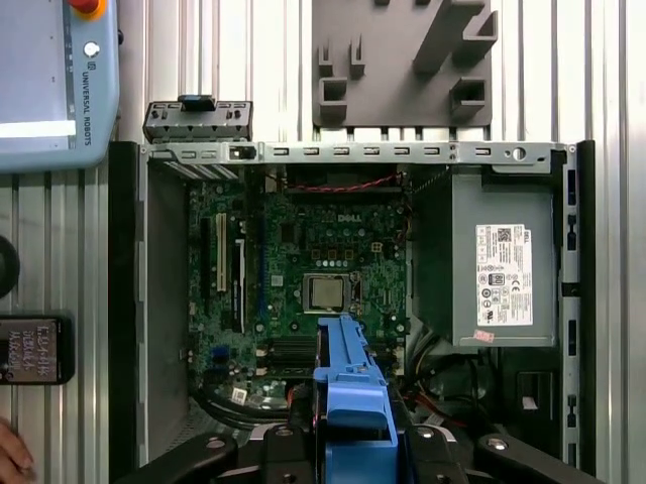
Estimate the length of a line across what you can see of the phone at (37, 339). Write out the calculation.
Physical size ≈ 8.0 cm
Edge pixels: (37, 315), (37, 384)
Apparent size = 384 − 315 = 69 px
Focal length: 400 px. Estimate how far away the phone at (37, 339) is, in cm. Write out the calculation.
Distance from the camera = focal length × physical size ÷ apparent size = 400 × 8.0 ÷ 69 = 46.4 cm
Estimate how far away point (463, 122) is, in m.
0.457
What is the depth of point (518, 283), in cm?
30.3
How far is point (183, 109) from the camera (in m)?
0.335
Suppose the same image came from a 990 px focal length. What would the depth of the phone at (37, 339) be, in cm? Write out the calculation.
Distance from the camera = focal length × physical size ÷ apparent size = 990 × 8.0 ÷ 69 = 114.8 cm
